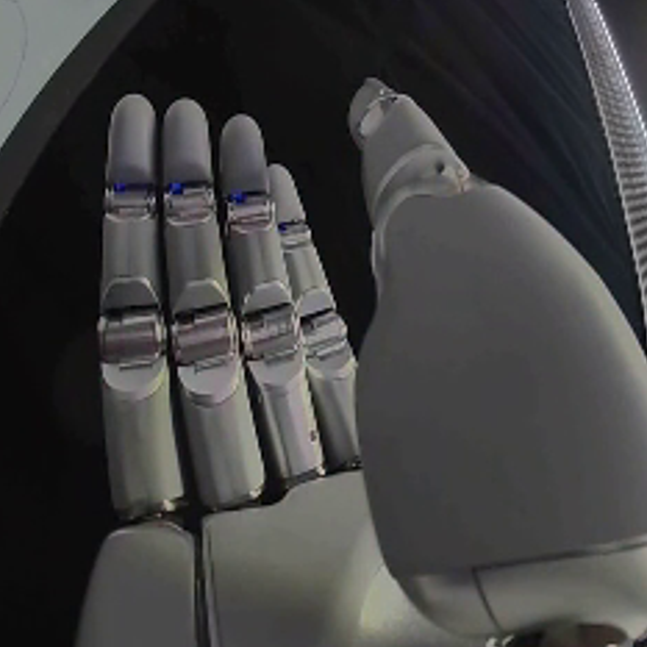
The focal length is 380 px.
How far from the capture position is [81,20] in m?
0.22

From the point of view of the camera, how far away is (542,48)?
1611 mm

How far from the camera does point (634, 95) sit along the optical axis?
1549mm

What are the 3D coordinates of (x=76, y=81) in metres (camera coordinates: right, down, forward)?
(-0.226, -0.156, 0.266)

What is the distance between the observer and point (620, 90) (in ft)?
5.43

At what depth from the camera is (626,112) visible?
5.279 ft

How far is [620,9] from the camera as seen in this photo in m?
1.67

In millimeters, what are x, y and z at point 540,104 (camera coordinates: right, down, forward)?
(984, -796, 1389)

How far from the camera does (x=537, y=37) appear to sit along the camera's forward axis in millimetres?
1615

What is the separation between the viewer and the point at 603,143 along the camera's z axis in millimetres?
1727

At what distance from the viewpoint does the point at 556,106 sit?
147.9 cm
